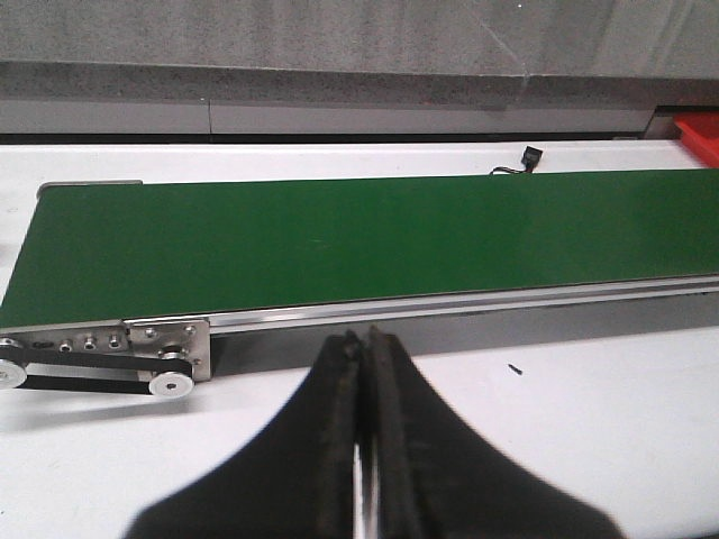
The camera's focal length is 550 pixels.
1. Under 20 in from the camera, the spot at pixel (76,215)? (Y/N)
Y
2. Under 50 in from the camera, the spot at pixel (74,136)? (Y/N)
Y
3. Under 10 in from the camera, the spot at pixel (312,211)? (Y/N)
N
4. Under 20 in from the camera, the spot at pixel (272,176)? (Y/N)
N
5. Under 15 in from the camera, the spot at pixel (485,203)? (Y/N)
N
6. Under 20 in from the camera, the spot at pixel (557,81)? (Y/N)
N
